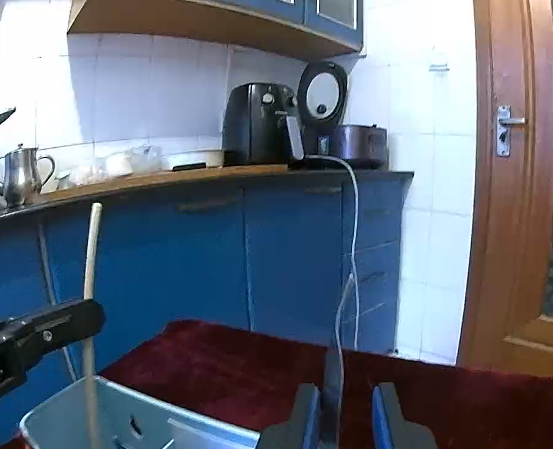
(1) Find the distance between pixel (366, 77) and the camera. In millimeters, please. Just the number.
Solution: 1485
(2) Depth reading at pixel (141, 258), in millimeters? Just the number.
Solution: 724
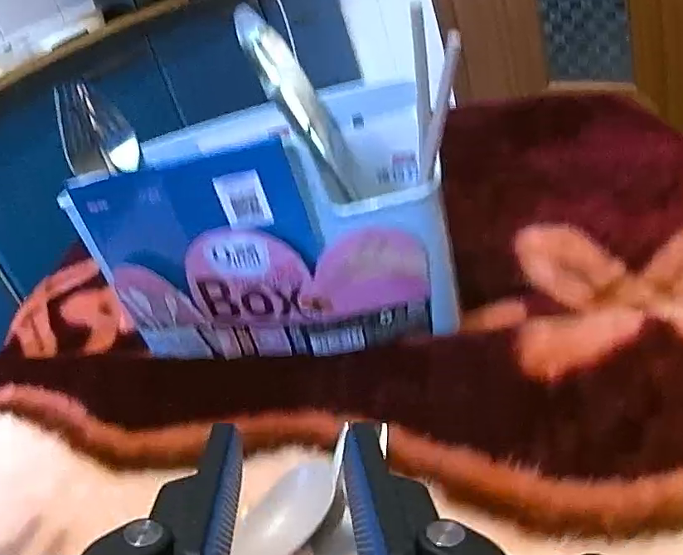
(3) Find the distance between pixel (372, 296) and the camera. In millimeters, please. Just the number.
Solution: 235
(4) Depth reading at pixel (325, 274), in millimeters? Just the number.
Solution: 226
